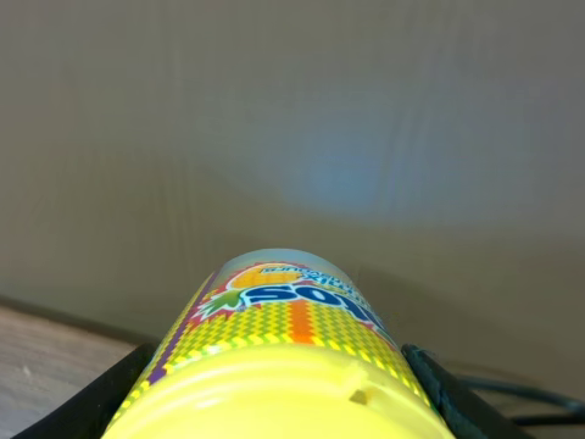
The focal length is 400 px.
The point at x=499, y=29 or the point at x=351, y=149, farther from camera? point at x=351, y=149
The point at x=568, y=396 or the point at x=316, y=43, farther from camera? point at x=568, y=396
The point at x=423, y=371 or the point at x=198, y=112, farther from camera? point at x=198, y=112
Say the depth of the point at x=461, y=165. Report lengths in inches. 5.5
